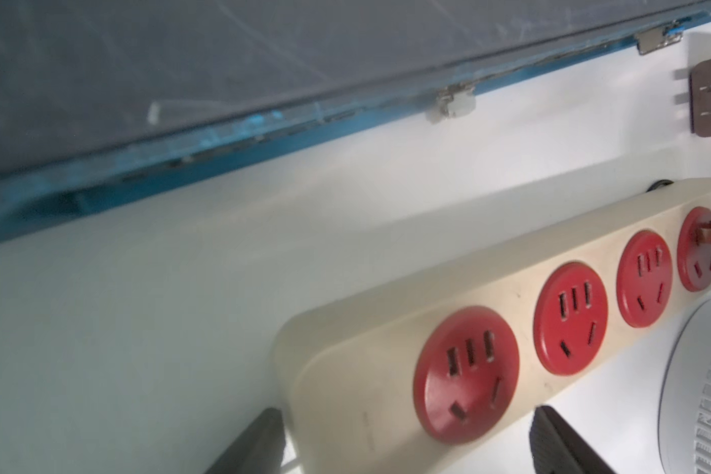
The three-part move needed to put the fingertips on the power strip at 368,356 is 1 centimeter left, 2 centimeters up and 0 centimeters back.
